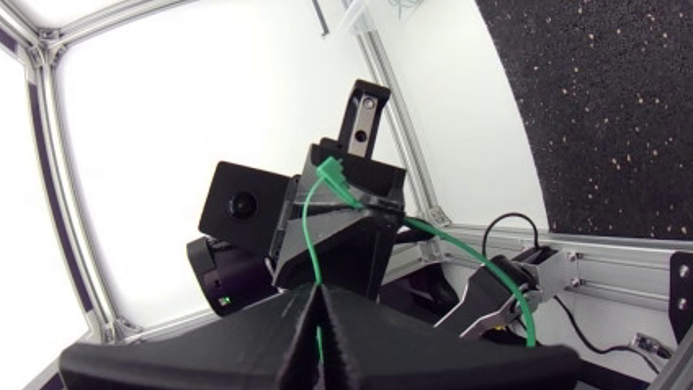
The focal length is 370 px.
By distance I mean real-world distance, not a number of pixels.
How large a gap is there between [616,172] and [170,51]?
0.848 meters

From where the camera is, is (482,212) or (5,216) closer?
(5,216)

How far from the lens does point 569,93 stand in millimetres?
390

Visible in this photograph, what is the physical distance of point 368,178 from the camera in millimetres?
179

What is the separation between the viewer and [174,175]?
0.715m

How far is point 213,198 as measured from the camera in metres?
0.200

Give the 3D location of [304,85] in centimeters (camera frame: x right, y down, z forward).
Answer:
(-9.1, -24.5, 80.1)

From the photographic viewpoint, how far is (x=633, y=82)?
0.973 feet

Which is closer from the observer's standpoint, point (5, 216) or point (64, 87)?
point (5, 216)

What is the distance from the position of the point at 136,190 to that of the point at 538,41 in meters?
0.768

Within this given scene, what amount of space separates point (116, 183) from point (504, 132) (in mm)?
749

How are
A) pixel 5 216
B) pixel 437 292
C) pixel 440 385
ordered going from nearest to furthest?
1. pixel 440 385
2. pixel 5 216
3. pixel 437 292

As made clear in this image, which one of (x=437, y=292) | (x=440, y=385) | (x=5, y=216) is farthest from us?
(x=437, y=292)

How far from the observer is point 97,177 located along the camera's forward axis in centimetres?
66.4

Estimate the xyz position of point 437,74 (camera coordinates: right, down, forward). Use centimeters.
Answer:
(17.4, -22.8, 66.4)

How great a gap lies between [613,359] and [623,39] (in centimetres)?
44.8

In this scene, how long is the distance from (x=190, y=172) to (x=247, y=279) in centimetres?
55.5

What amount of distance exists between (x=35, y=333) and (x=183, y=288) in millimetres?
341

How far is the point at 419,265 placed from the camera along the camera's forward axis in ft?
2.682

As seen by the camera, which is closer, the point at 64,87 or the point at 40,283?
the point at 40,283

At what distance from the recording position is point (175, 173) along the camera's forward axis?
2.350 feet

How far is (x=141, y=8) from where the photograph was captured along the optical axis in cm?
66.3

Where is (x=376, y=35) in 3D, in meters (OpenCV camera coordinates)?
(0.074, -0.373, 0.811)
